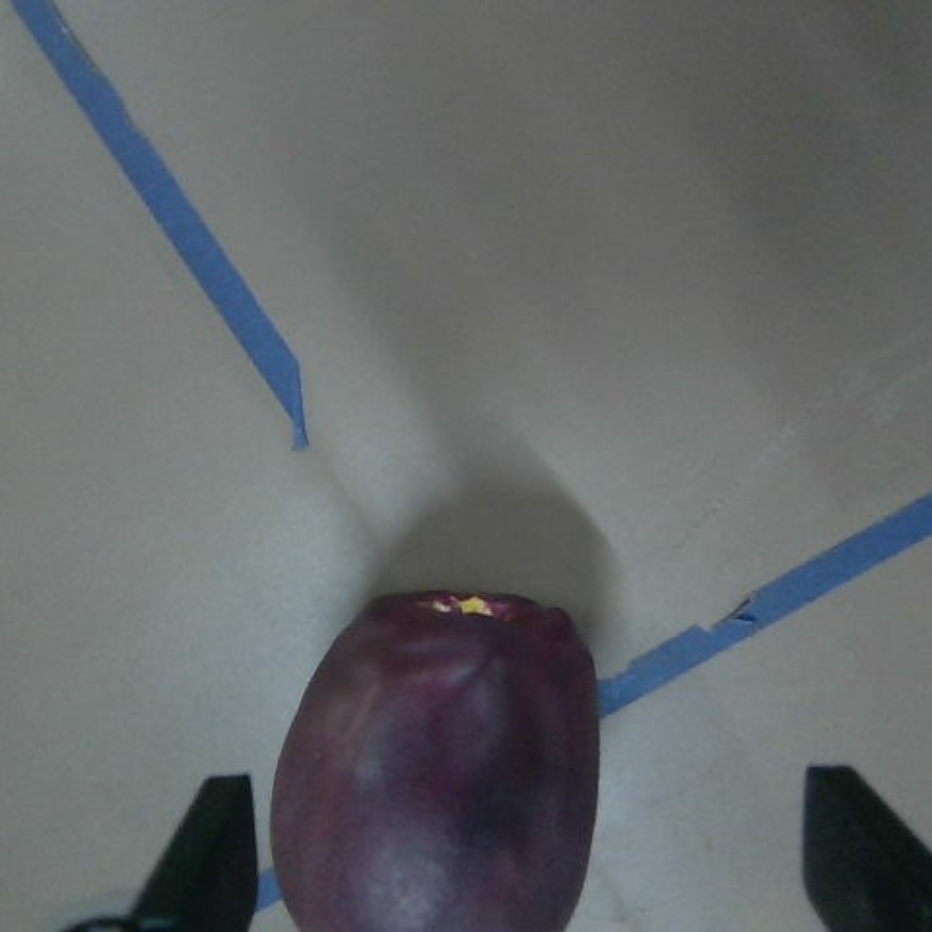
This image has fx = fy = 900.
### Does aligning the hand with the dark maroon apple at (437, 775) involve moving right? True or false?
False

### What forward advance puts the fingertips level with the dark maroon apple at (437, 775) in cm? No need to be exact. Digits only.
3

